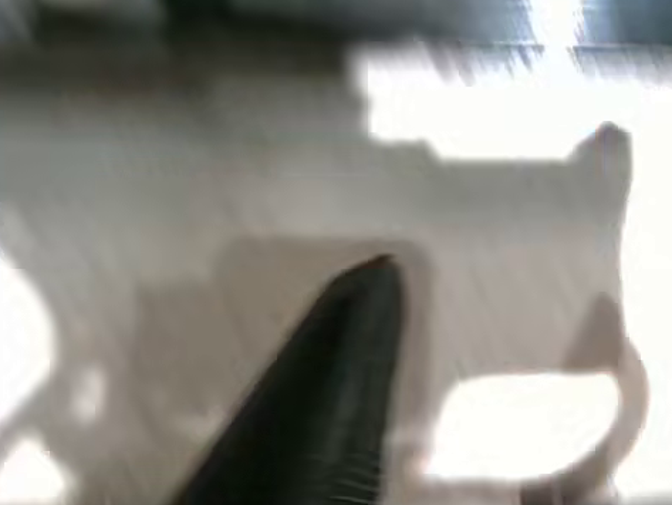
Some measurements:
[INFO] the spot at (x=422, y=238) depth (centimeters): 22.9
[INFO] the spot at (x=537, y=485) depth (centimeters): 24.4
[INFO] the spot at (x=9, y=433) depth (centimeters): 25.5
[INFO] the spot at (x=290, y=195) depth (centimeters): 23.1
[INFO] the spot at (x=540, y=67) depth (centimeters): 21.6
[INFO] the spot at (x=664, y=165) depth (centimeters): 21.9
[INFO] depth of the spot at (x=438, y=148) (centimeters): 22.4
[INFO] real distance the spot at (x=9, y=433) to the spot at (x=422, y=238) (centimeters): 11.7
